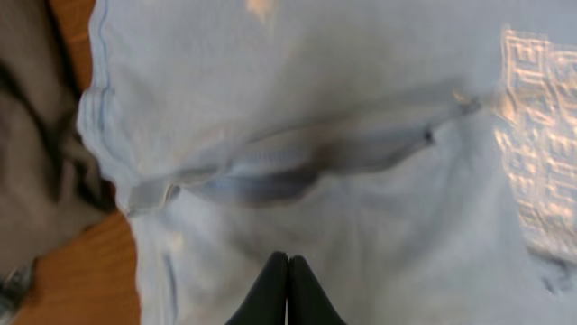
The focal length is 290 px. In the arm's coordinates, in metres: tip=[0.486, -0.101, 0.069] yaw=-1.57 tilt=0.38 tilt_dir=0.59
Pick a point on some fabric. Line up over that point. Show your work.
Fabric: at (283, 138)
Going straight down, the gripper lands at: (316, 206)
Offset right in the image ~ -0.019 m
Offset up in the image ~ 0.037 m
Image right, in the arm's axes = (cos(yaw), sin(yaw)) = (cos(-1.57), sin(-1.57)) = (0.001, -1.000)
Image up, in the arm's axes = (-sin(yaw), cos(yaw)) = (1.000, 0.001)
Move = offset right * image right + offset up * image up = -0.019 * (0.001, -1.000) + 0.037 * (1.000, 0.001) = (0.037, 0.019) m
New position = tip + move = (0.486, -0.101) + (0.037, 0.019) = (0.523, -0.082) m
Length of the move = sqrt(0.037**2 + 0.019**2) = 0.042 m
Lined up before the move (within 0.02 m)? 0.042 >= 0.02, so no
